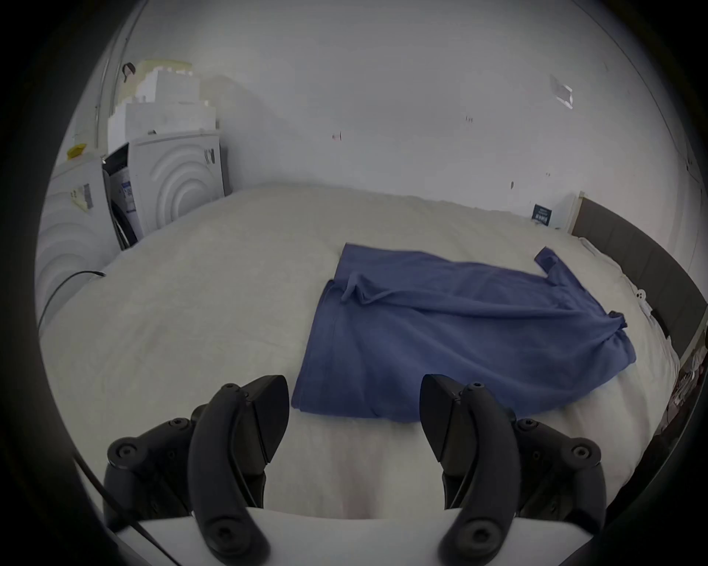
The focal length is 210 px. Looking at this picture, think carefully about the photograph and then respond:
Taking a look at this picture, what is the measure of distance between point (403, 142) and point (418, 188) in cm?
24.7

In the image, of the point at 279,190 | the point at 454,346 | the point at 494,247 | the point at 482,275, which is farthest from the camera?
the point at 279,190

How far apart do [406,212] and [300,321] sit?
0.525m

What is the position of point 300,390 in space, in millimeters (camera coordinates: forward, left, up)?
(159, 45, -90)

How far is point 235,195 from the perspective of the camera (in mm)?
719

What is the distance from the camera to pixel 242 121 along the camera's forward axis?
795 millimetres

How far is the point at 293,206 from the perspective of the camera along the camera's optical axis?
578 mm

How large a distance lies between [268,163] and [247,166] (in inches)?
5.40

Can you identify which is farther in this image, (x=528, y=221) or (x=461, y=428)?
(x=528, y=221)

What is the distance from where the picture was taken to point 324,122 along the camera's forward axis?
2.681 ft

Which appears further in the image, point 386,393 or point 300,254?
point 300,254

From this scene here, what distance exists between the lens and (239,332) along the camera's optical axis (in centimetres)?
20.3

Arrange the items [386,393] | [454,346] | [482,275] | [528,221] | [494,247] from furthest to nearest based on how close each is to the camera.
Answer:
1. [528,221]
2. [494,247]
3. [482,275]
4. [454,346]
5. [386,393]

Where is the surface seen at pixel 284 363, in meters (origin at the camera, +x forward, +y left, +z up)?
(0.181, 0.066, -0.075)

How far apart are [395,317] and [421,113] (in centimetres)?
104.2

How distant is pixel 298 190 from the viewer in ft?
2.573

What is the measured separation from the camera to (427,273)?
30.9 centimetres

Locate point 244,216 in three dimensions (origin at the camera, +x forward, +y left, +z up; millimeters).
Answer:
(495, 294, 180)

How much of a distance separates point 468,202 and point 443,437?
1.195m

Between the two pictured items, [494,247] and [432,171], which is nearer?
[494,247]

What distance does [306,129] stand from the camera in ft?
2.750

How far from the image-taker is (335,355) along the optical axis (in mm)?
190

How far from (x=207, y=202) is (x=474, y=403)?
1.133 metres
